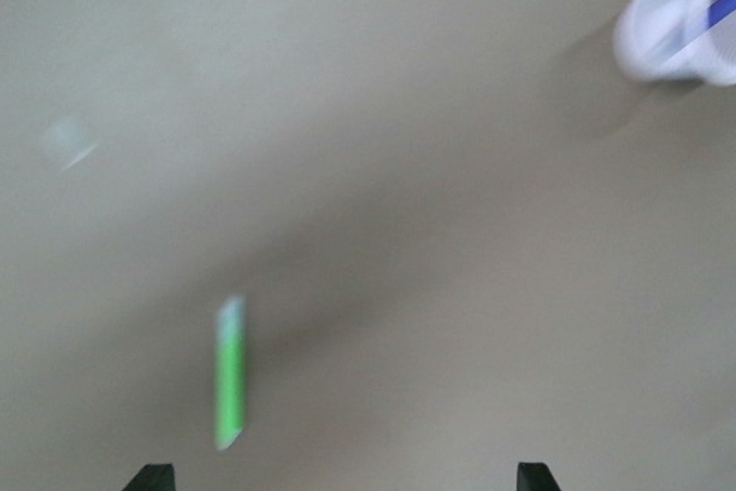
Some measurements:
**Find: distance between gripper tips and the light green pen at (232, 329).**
approximately 36.0 centimeters

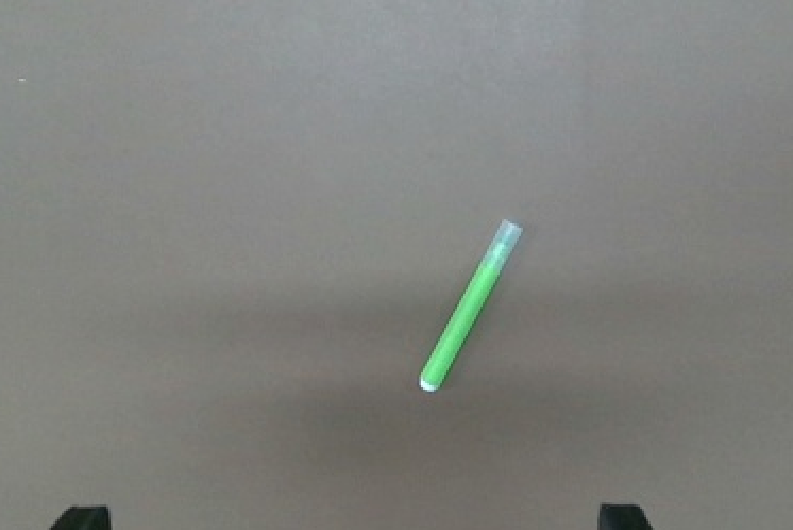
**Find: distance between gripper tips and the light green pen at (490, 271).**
approximately 40.6 centimeters

